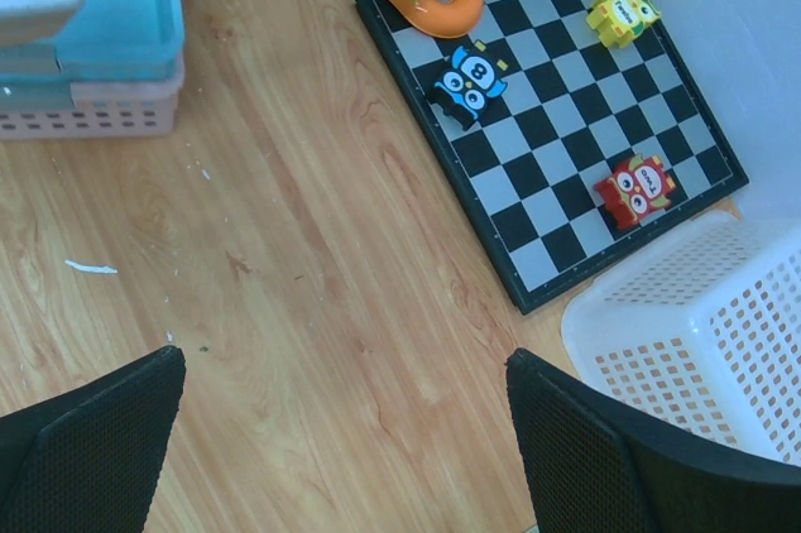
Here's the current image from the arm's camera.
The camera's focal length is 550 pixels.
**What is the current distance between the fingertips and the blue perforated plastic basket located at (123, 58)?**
25.8 centimetres

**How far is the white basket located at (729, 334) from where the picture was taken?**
40.2 centimetres

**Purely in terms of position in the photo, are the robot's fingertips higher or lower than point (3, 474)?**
higher

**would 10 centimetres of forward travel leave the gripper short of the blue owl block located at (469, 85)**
yes

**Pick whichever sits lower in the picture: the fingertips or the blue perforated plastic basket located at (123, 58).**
the fingertips

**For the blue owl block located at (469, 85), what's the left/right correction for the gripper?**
right: 9.2 centimetres

